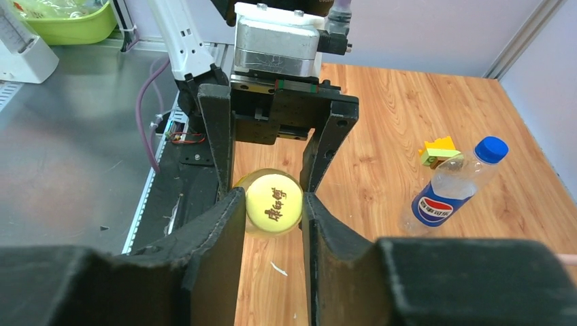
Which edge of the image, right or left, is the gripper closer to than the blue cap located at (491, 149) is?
Left
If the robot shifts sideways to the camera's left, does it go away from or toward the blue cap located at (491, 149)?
Away from
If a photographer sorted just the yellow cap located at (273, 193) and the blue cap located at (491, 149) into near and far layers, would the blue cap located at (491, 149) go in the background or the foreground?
The background
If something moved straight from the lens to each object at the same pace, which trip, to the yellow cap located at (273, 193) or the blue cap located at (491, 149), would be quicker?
The yellow cap
